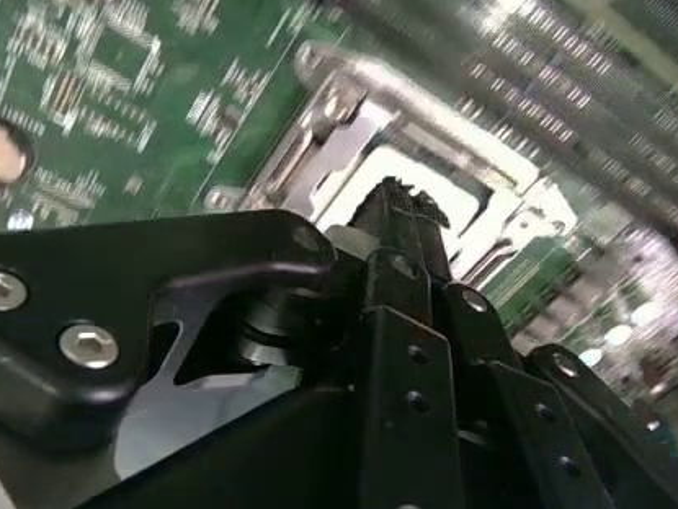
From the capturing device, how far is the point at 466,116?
187 millimetres

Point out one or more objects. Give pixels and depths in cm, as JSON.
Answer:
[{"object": "circuit board", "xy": [113, 51], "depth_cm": 18.4}]

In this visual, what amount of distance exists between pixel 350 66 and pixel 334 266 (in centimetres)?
8.3

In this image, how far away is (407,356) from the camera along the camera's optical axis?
0.090 m

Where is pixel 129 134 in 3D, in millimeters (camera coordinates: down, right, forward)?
(-36, -63, 198)

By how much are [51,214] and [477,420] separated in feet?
0.561

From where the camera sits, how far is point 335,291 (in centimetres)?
11.2

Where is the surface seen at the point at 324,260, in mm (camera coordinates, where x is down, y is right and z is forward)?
(1, -2, 108)

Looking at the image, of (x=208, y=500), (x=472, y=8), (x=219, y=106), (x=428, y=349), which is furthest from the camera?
(x=219, y=106)

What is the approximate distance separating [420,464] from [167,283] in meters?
0.039

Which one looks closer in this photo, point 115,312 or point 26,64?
point 115,312

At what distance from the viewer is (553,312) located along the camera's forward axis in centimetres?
22.3

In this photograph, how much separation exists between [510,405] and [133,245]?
0.186 ft

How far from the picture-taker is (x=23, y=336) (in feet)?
0.221

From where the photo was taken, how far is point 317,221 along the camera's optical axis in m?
0.203

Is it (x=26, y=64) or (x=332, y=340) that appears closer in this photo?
(x=332, y=340)

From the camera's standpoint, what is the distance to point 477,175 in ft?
0.639

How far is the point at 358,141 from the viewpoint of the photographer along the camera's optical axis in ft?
0.613
